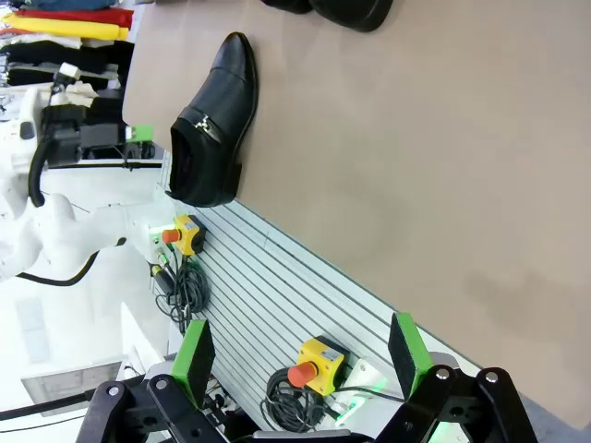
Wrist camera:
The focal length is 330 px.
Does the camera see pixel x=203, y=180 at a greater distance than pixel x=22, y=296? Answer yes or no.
No.

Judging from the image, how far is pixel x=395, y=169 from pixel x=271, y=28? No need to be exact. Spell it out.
Eleven inches.

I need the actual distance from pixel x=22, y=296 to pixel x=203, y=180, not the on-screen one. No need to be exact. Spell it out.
Fifty-nine inches.

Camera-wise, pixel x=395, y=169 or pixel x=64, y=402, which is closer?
Pixel x=395, y=169.

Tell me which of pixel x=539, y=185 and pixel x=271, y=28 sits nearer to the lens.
Pixel x=539, y=185.

